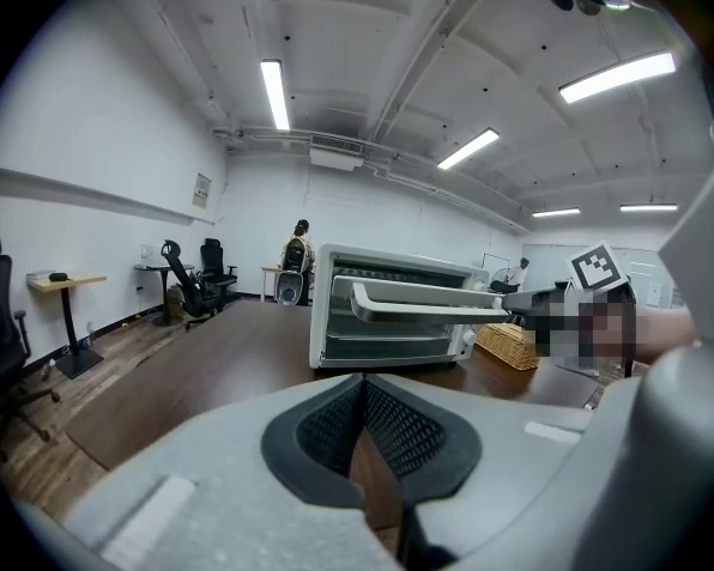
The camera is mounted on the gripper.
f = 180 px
From the look of it, point x=476, y=140 is 6 ft from the camera.
Measured from the camera, point x=364, y=223 is 12 ft away.
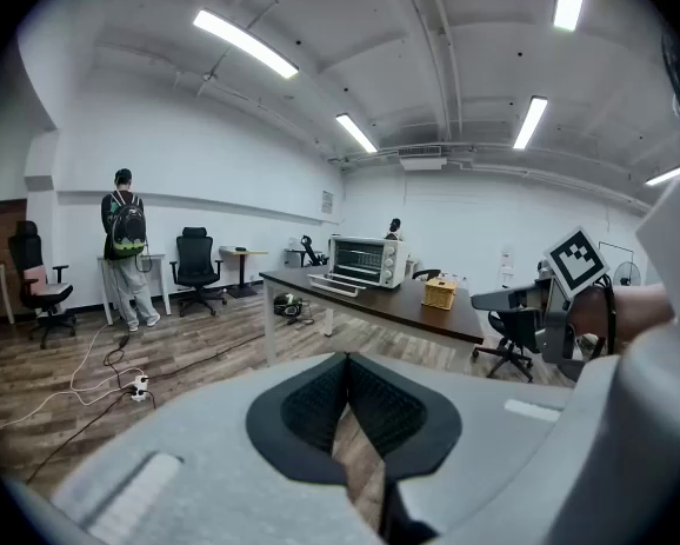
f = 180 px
From the look of it, point x=268, y=352 is 4 ft from the camera.
Measured from the camera, point x=487, y=210 is 10 ft away.
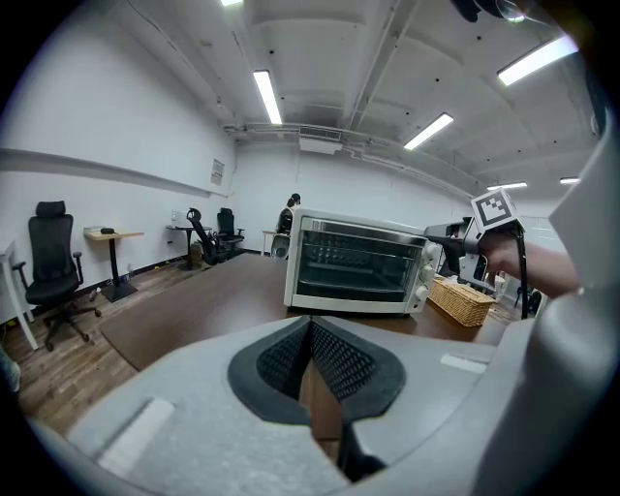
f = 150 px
From the look of it, the white toaster oven at x=354, y=267 is 2 ft from the camera.
Measured from the camera, point x=363, y=189 is 12 ft away.
